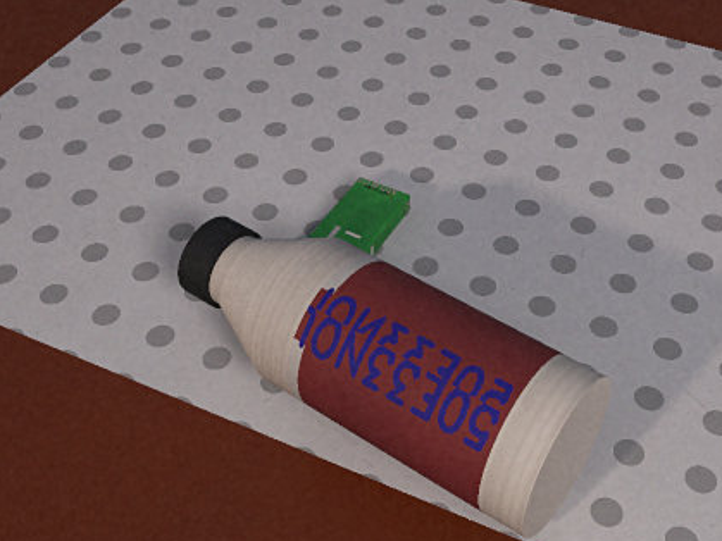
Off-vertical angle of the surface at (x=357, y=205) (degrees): 90
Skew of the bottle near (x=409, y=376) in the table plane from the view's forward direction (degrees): 50
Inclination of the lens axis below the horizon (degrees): 46
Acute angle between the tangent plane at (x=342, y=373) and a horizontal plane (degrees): 58
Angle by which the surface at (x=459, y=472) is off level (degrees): 80
